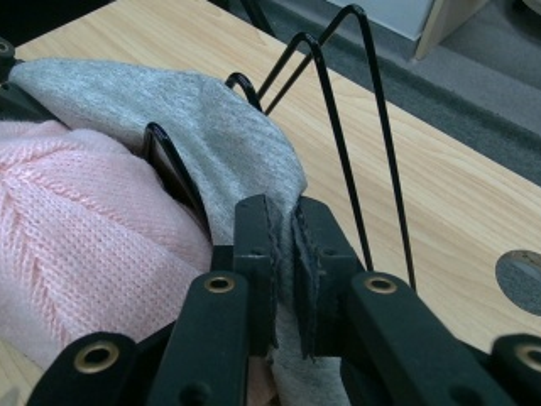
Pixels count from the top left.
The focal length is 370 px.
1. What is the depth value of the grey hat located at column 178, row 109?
12.3 cm
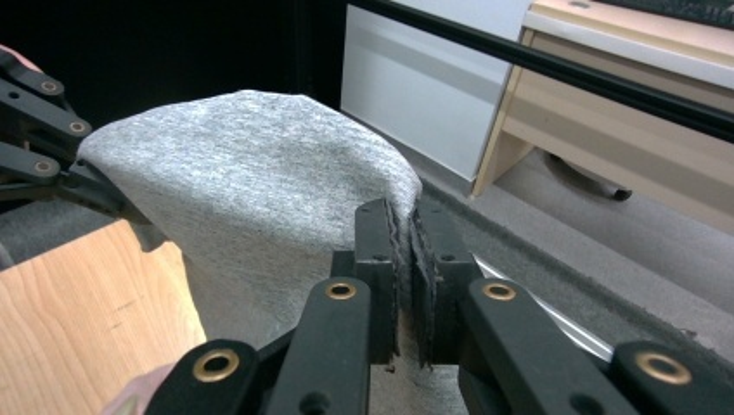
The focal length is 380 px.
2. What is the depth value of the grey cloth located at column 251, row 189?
12.4 cm
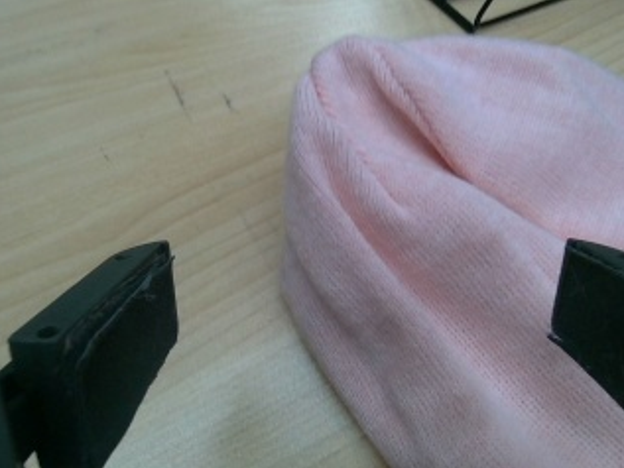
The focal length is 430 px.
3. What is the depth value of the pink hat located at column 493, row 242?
12.1 cm
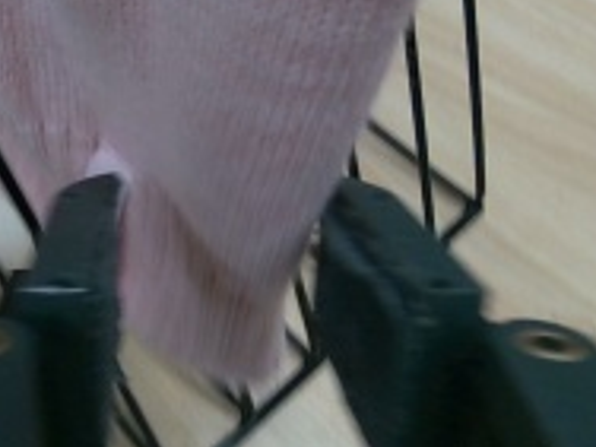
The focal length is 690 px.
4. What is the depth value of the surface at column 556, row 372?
7.1 cm
